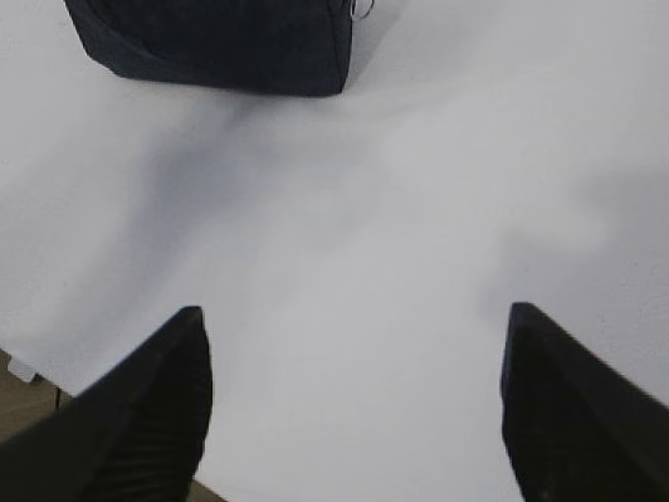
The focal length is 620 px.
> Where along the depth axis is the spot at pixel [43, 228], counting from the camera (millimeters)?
Roughly 486 millimeters.
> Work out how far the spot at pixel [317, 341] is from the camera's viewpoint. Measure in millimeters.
Roughly 426 millimeters.
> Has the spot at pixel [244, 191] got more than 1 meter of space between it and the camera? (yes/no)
No.
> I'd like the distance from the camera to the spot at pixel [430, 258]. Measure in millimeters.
Roughly 451 millimeters.
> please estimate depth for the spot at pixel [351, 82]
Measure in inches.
Roughly 21.3 inches.
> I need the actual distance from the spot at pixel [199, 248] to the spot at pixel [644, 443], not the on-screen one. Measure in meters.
Roughly 0.419 meters.
